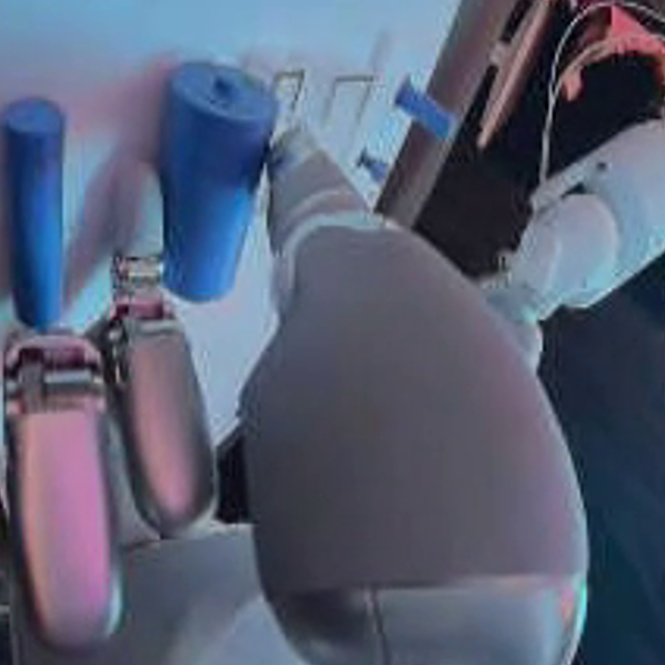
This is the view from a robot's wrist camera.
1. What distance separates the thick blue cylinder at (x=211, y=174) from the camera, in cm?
11.5 centimetres
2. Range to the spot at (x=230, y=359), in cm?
28.6 centimetres
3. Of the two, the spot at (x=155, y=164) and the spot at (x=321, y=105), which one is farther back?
the spot at (x=321, y=105)
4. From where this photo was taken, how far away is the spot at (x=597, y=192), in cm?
42.5 centimetres
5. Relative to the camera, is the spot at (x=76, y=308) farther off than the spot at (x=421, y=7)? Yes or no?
no
